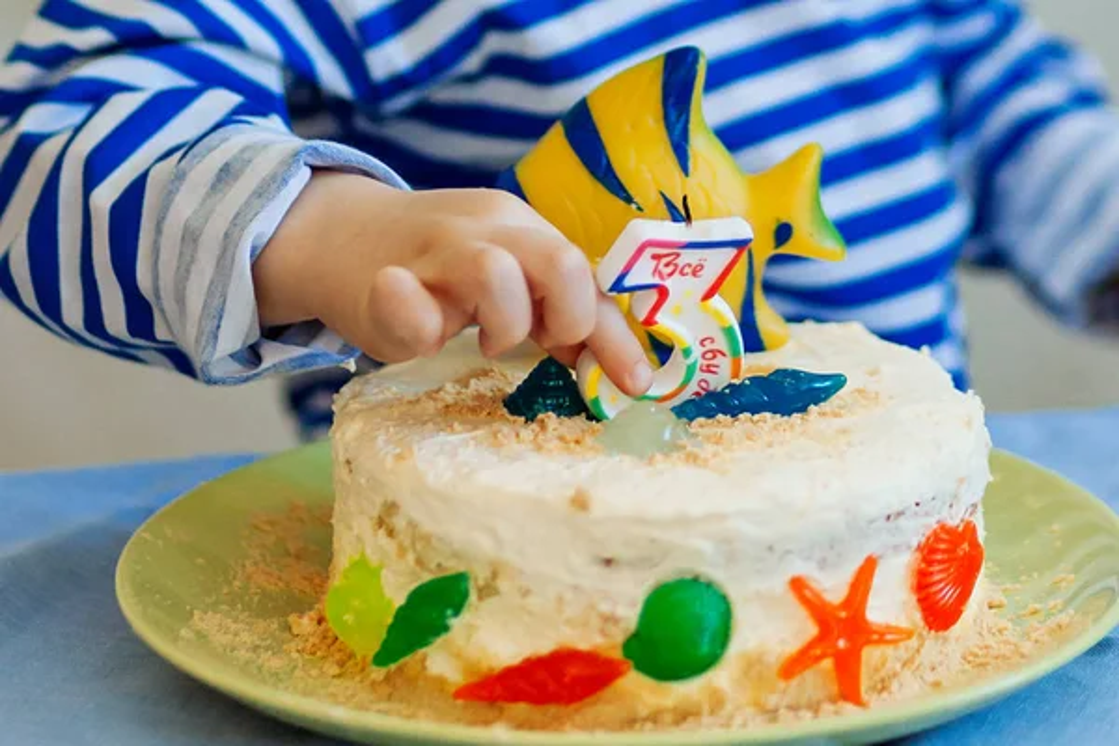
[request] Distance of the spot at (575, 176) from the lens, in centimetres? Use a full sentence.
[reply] Measured from the camera, the spot at (575, 176) is 62.2 centimetres away.
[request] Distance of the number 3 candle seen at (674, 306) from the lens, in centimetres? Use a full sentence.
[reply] Measured from the camera, the number 3 candle seen at (674, 306) is 59.4 centimetres away.
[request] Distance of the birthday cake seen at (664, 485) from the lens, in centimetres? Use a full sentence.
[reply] Measured from the camera, the birthday cake seen at (664, 485) is 53.4 centimetres away.
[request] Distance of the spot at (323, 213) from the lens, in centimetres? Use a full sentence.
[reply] Measured from the camera, the spot at (323, 213) is 60.9 centimetres away.
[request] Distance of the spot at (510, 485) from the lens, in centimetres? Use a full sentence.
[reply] Measured from the camera, the spot at (510, 485) is 53.8 centimetres away.
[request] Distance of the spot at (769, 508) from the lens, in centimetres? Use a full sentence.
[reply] Measured from the camera, the spot at (769, 508) is 53.3 centimetres away.
